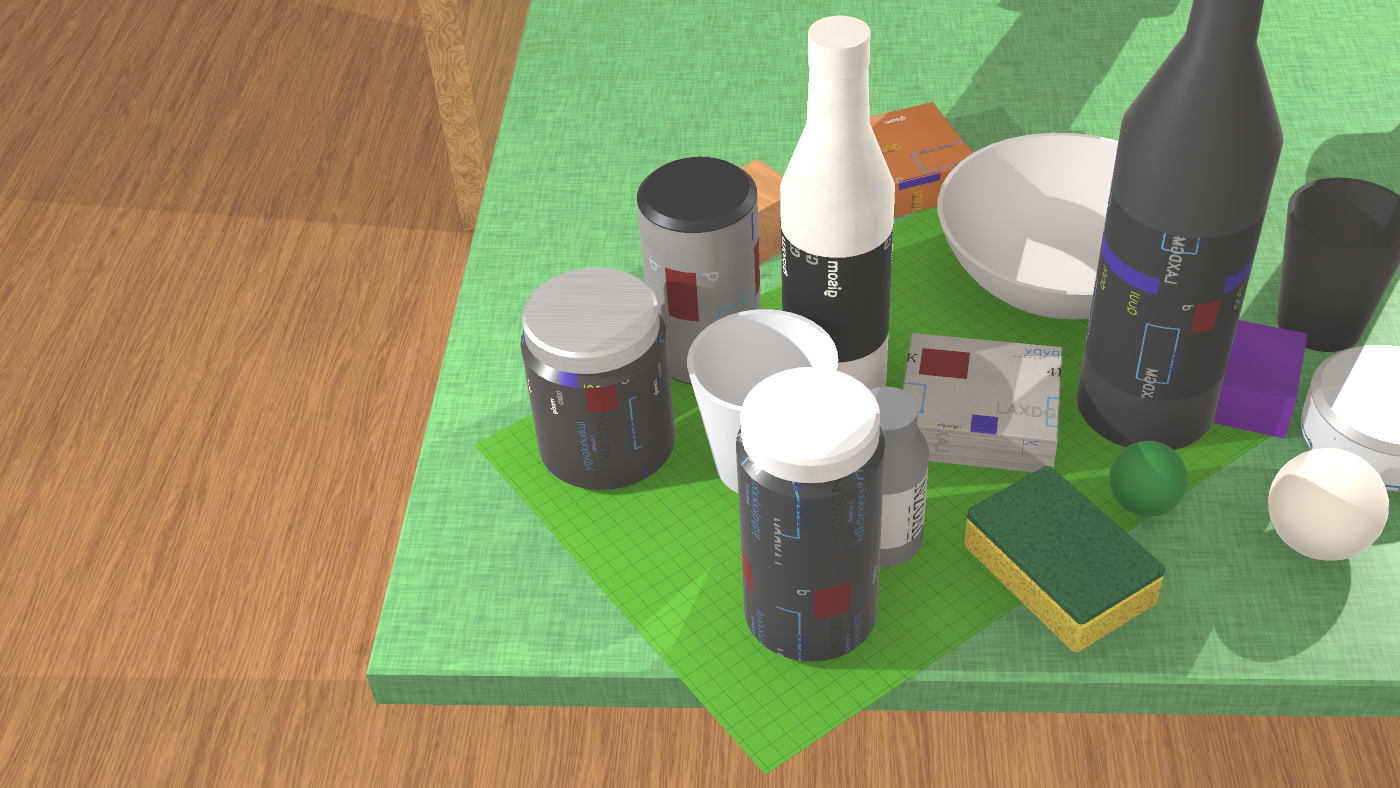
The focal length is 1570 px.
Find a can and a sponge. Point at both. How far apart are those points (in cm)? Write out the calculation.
Can: at (699, 247), depth ≈ 84.0 cm
Sponge: at (1063, 558), depth ≈ 77.5 cm
Difference in the image plane ≈ 24.1 cm
Depth difference = 84.0 - 77.5 = 6.5 cm
Total distance = √(difference in the image plane² + depth difference²) = √(24.1² + 6.5²) = 25.0 cm
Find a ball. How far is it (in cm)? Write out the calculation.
Location: (1148, 478)
Edges: (1109, 479), (1187, 479)
Size in pixels = 1187 - 1109 = 78 px
Physical size ≈ 3.9 cm
Distance from the camera = focal length × physical size / size in pixels = 1570 × 3.9 / 78 = 78.5 cm
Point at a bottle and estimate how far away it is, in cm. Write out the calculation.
Location: (840, 206)
Edges: (780, 203), (893, 203)
Size in pixels = 893 - 780 = 113 px
Physical size ≈ 5.8 cm
Distance from the camera = focal length × physical size / size in pixels = 1570 × 5.8 / 113 = 80.6 cm
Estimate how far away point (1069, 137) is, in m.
0.99
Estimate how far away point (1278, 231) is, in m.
0.99
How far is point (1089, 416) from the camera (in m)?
0.88
